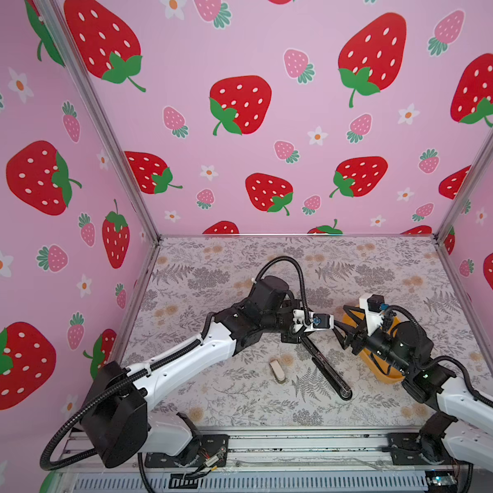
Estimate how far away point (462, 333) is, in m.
0.964
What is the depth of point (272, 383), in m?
0.869
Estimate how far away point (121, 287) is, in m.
1.032
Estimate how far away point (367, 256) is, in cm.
117.6
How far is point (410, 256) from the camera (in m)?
1.177
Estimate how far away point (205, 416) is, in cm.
80.9
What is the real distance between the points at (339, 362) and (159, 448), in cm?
53.0
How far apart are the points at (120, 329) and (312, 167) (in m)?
0.862
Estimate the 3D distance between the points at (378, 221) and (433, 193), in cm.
21.9
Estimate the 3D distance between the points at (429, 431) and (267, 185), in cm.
87.6
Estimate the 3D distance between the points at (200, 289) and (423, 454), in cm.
82.0
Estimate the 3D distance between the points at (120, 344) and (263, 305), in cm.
65.5
